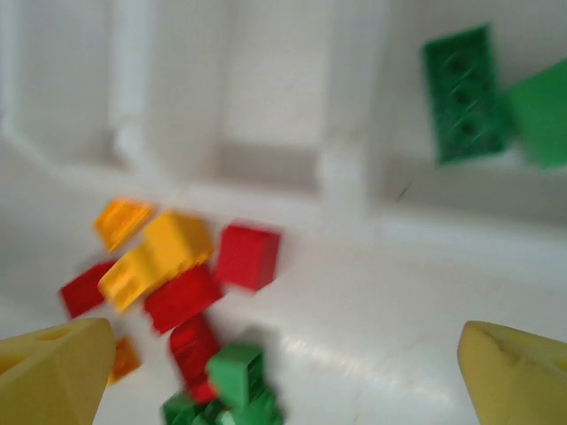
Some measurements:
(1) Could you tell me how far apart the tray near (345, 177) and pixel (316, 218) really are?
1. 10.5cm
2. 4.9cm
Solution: 2
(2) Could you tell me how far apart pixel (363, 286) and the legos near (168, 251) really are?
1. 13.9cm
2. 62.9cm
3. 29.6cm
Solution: 1
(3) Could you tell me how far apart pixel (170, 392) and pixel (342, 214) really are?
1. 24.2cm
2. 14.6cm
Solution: 1
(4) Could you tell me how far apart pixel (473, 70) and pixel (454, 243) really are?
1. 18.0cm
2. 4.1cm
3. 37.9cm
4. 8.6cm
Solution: 4
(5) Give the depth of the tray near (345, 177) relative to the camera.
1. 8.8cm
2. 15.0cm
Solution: 2
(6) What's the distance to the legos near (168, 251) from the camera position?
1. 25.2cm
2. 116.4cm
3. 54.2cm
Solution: 1
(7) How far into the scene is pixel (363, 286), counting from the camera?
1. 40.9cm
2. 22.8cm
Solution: 2
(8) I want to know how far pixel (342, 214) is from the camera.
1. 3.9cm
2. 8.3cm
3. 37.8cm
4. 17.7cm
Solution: 4
